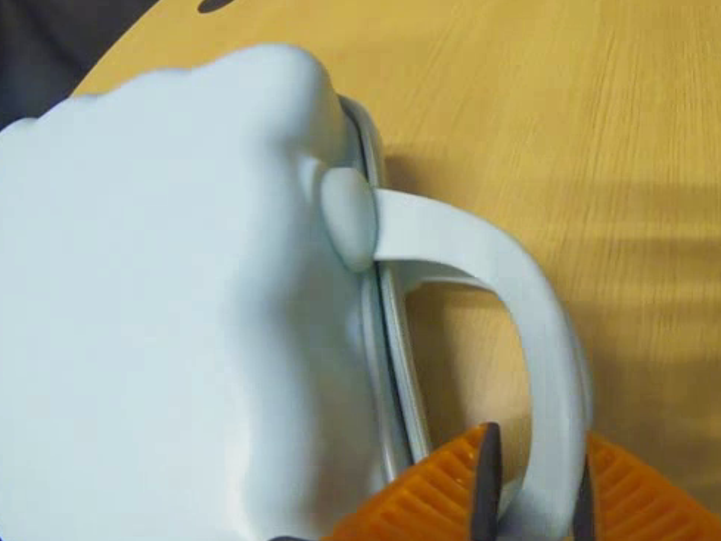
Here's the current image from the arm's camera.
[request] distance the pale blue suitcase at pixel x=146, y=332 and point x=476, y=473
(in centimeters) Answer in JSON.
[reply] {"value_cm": 12.6}
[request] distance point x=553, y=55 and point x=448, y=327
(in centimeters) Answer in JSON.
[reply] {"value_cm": 25.4}
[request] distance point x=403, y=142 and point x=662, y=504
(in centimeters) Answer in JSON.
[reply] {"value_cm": 28.2}
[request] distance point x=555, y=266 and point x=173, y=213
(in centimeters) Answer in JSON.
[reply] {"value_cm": 19.5}
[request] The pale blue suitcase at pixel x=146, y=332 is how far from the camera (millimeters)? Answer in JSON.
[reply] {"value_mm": 164}
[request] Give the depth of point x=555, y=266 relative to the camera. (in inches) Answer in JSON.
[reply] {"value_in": 9.5}
